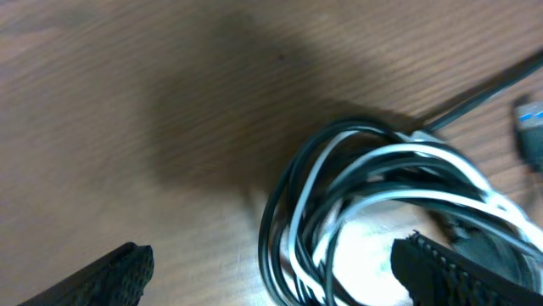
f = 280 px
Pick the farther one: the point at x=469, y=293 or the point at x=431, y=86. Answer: the point at x=431, y=86
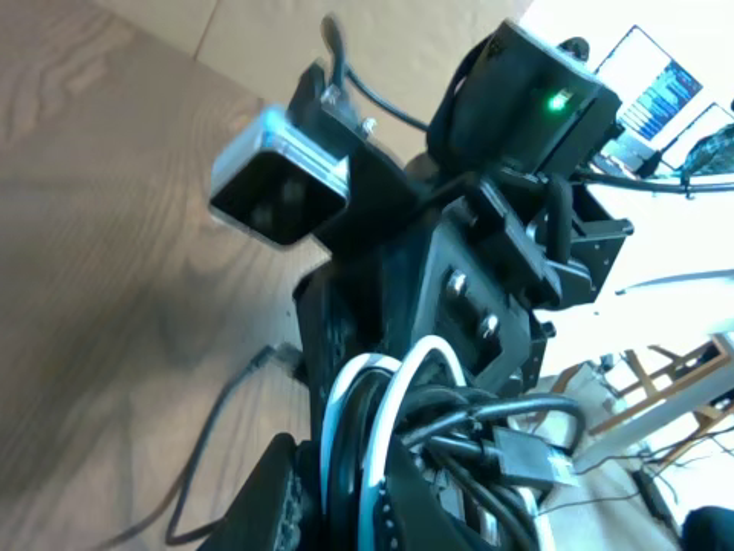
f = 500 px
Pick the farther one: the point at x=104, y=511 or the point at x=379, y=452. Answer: the point at x=104, y=511
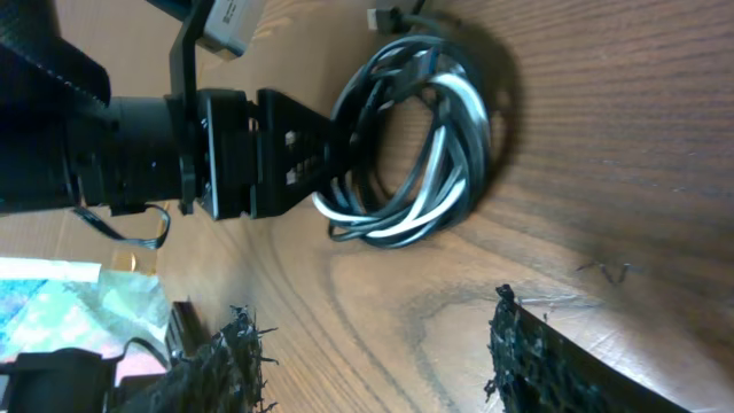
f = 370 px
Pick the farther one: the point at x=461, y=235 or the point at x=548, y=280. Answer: the point at x=461, y=235
